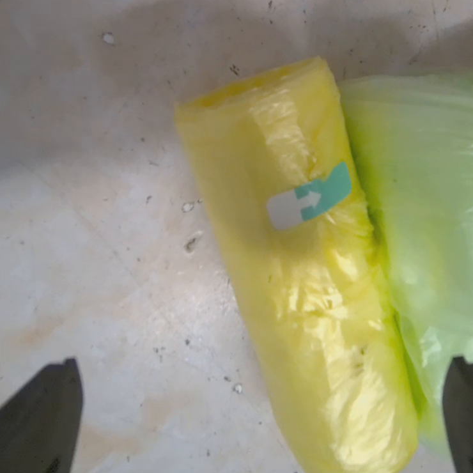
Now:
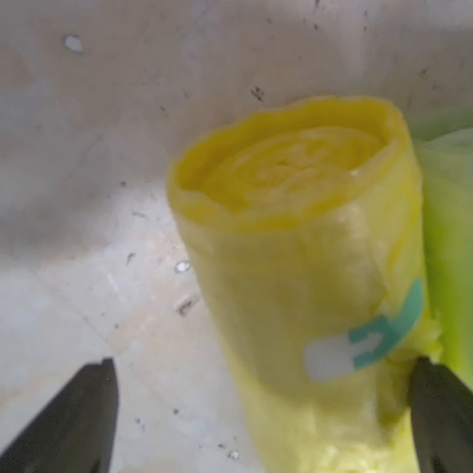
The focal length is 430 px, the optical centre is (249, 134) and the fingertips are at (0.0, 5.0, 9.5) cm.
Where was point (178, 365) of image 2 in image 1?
[187, 297]
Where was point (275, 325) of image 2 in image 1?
[245, 187]
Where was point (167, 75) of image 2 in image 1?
[171, 58]
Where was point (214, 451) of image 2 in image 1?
[221, 384]
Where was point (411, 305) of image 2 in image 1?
[339, 176]
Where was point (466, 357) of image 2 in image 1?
[386, 215]
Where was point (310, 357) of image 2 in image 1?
[271, 210]
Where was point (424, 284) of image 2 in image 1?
[351, 170]
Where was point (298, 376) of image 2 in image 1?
[264, 228]
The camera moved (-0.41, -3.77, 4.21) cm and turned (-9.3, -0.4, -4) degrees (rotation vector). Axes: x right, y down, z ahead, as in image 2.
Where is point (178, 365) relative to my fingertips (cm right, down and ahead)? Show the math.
Match in image 1: (187, 297)
Lens distortion: small
With the camera's turn undone = (187, 297) rotated by (9.3, 0.4, 4) degrees = (184, 217)
Disparity in y = 217 - 365 = -148 px
Pixels from centre = 217 - 134 = 83 px
Depth = (focal length * move down - pixels from centre * move ahead) / disparity = (430 * (-3.77) - 83 * 4.21) / (-148) = (-1621.1 - 349.43) / (-148) = -1970.53 / (-148) = 13.3 cm
Right of the camera ≈ -2.2 cm
Down from the camera ≈ 6.7 cm
From the fingertips = (right, down, depth) - fingertips = (-2.2, 6.7, 13.3) - (0.0, 5.0, 9.5) = (-2.2, 1.7, 3.8) cm
If I closed now, would that point be between the fingertips? no
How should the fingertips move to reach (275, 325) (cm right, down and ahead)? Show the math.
Match in image 1: (245, 187)
Lens distortion: small
With the camera's turn undone = (245, 187) rotated by (9.3, 0.4, 4) degrees = (247, 117)
Disparity in y = 117 - 325 = -208 px
Pixels from centre = 117 - 134 = -17 px
Depth = (focal length * move down - pixels from centre * move ahead) / disparity = (430 * (-3.77) - (-17) * 4.21) / (-208) = (-1621.1 - (-71.57)) / (-208) = -1549.53 / (-208) = 7.4 cm
Right of the camera ≈ 0.4 cm
Down from the camera ≈ 3.1 cm
From the fingertips = (right, down, depth) - fingertips = (0.4, 3.1, 7.4) - (0.0, 5.0, 9.5) = (0.4, -1.9, -2.1) cm
If I closed now, would that point be between the fingertips? no
